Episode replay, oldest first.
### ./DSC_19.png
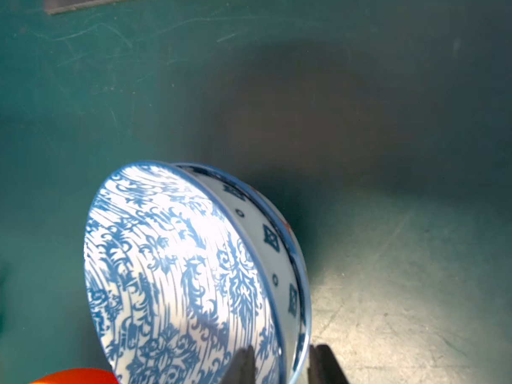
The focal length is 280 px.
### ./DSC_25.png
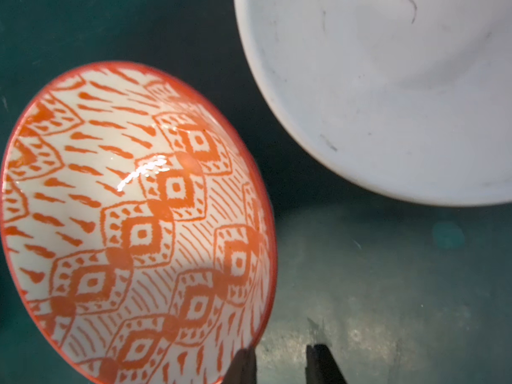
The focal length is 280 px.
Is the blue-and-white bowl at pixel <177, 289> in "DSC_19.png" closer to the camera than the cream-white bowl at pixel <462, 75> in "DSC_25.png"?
Nope.
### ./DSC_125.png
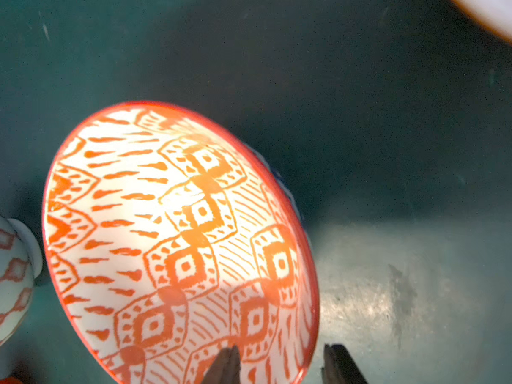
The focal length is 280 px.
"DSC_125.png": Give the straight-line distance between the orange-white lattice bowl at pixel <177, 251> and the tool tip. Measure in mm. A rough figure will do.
Around 75 millimeters.
